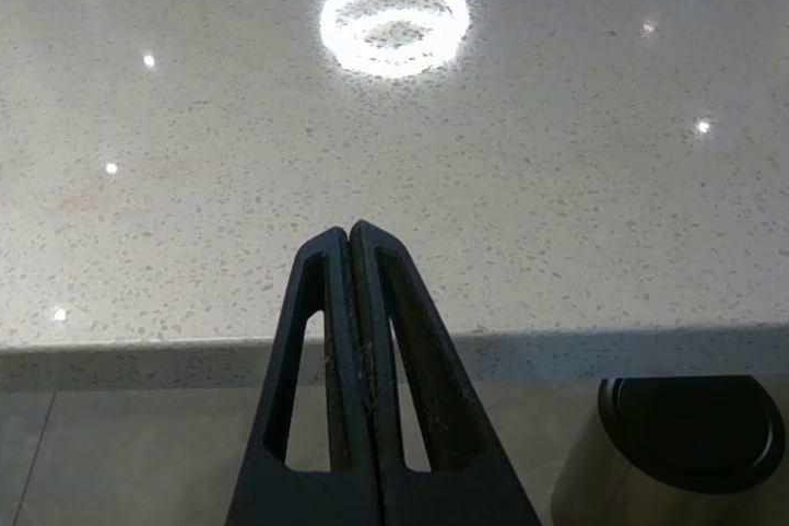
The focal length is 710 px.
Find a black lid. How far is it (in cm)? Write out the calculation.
Position in the image: (696, 429)
Edge pixels: (608, 435), (784, 435)
Size in pixels = 784 - 608 = 176 px
Physical size ≈ 19.6 cm
Distance from the camera = focal length * physical size / size in pixels = 710 * 19.6 / 176 = 79.1 cm
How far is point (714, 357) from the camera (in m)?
0.30
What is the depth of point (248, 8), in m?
0.51
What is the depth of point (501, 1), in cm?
47.9
